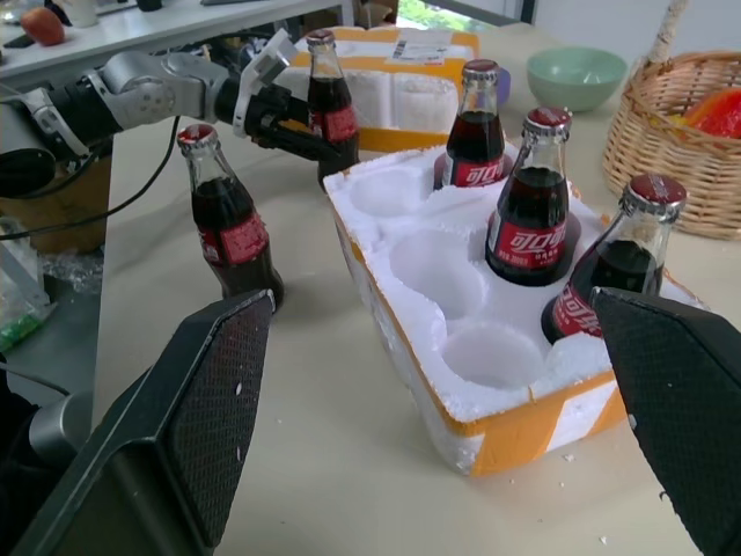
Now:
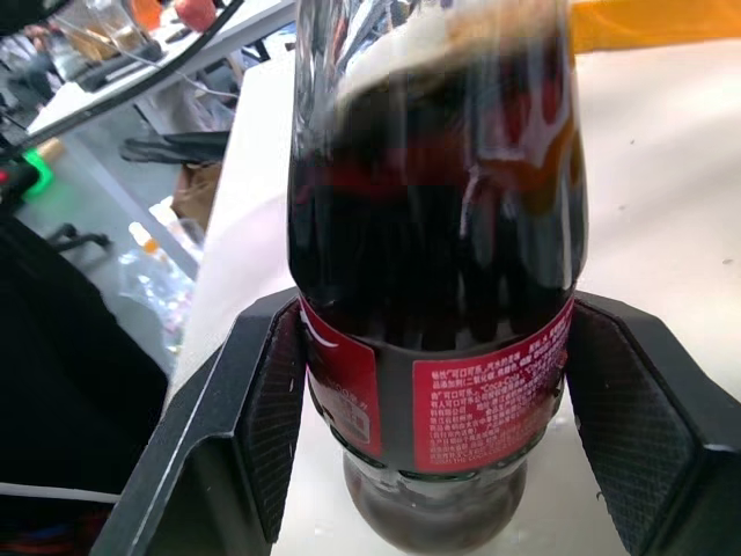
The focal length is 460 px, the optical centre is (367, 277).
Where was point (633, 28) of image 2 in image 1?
hidden
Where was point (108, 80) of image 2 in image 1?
out of view
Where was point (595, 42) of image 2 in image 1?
hidden
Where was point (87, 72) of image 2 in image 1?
out of view
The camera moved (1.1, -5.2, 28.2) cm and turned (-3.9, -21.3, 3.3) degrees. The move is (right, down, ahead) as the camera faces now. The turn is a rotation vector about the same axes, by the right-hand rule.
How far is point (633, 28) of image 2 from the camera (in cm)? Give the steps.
In image 1: hidden, so can't triangulate
Estimated depth ≈ 28.6 cm
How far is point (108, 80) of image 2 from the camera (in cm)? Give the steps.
In image 1: out of view, so can't triangulate
Estimated depth ≈ 99.4 cm
